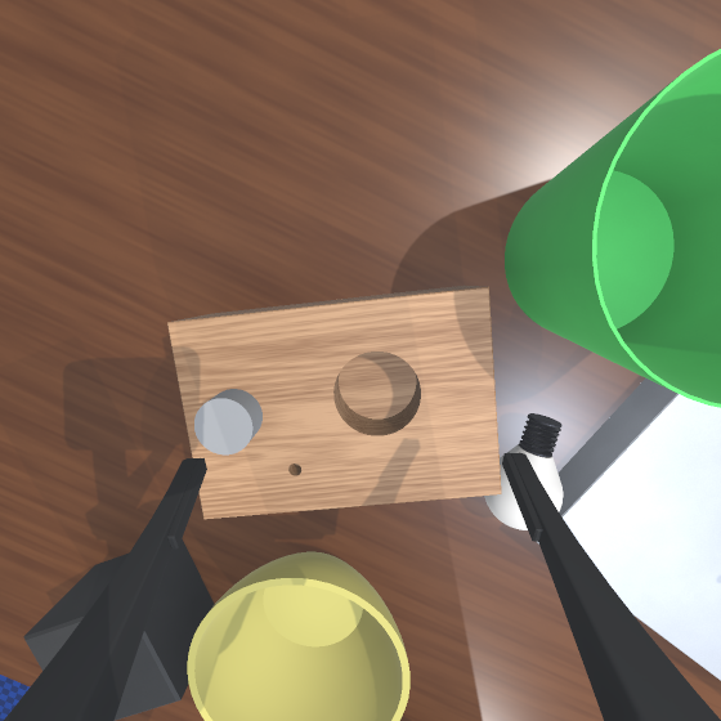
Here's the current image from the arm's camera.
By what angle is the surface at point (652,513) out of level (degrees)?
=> 0°.
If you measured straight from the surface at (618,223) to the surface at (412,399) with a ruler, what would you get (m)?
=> 0.134 m.
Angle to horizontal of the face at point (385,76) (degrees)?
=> 0°.
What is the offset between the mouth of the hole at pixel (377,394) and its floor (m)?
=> 0.024 m.
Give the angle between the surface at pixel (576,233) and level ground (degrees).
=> 87°.
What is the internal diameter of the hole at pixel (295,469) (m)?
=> 0.006 m.
